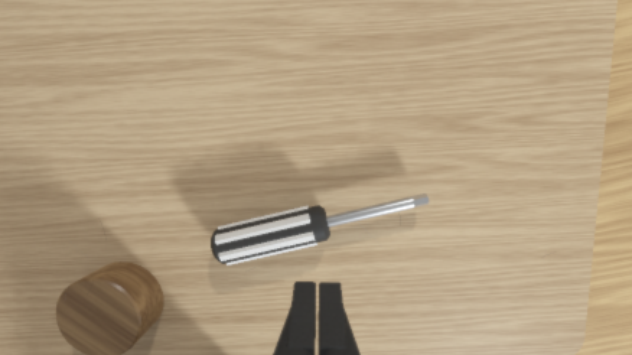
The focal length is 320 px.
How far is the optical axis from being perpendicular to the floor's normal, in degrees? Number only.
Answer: 84
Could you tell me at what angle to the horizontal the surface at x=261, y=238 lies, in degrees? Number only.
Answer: 7
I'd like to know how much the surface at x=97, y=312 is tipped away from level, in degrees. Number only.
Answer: 0
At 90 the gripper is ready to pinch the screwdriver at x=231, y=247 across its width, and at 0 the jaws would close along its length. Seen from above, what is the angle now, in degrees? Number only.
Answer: 14
